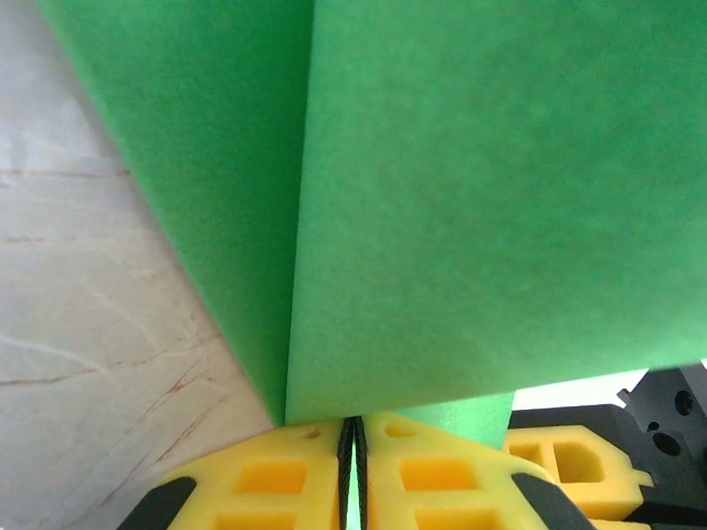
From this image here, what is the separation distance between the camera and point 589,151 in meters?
0.05

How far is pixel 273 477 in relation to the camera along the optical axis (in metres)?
0.07

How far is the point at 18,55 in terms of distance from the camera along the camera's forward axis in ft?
0.12

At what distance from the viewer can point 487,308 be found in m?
0.06

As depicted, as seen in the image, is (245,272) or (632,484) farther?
(632,484)

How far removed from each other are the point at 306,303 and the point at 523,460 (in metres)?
0.04

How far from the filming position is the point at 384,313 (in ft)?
0.21

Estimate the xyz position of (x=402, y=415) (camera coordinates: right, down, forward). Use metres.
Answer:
(0.011, 0.029, 0.083)

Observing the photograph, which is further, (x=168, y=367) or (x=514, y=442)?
(x=514, y=442)

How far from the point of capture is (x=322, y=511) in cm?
5.6

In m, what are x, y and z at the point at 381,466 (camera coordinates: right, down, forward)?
(0.005, 0.031, 0.066)

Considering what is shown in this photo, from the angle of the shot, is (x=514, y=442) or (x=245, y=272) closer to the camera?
(x=245, y=272)

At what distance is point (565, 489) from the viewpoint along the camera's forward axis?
0.341 ft

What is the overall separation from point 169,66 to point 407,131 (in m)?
0.03

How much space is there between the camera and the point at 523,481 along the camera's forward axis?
0.06m

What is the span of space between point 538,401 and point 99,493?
186 mm

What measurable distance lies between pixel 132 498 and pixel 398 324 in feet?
0.16
